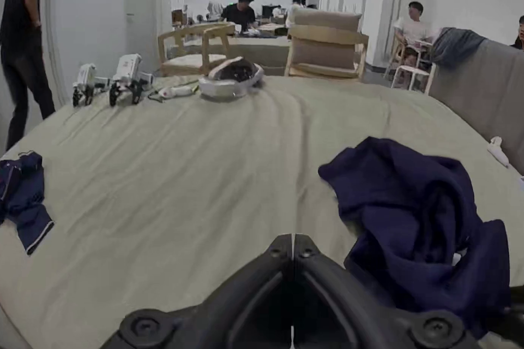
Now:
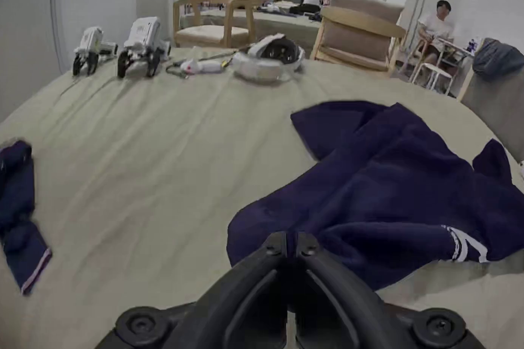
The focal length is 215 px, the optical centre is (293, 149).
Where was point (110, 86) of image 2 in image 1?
[104, 112]
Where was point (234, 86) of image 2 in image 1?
[199, 105]
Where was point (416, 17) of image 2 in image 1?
[393, 22]
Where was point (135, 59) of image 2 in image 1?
[122, 90]
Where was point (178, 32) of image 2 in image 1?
[164, 63]
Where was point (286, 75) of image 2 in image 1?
[243, 91]
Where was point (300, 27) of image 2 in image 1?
[275, 47]
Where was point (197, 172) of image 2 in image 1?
[158, 165]
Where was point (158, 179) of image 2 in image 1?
[132, 171]
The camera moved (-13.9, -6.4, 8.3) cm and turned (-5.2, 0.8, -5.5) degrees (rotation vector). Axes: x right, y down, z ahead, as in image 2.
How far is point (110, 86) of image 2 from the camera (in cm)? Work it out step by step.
Same point in image 1: (104, 112)
Lens distortion: too large to triangulate
Depth ≈ 47.7 cm
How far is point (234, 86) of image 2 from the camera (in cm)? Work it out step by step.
Same point in image 1: (199, 105)
Lens distortion: too large to triangulate
Depth ≈ 54.2 cm
